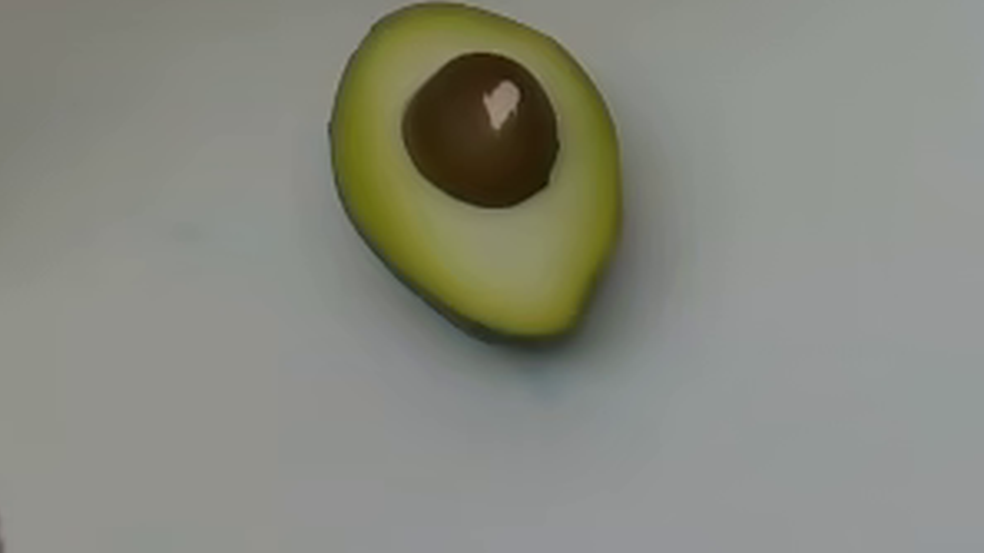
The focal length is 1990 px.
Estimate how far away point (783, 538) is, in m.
0.419
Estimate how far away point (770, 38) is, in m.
0.519
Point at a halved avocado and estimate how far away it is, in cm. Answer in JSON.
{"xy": [482, 167], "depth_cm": 44.0}
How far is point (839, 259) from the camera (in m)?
0.468
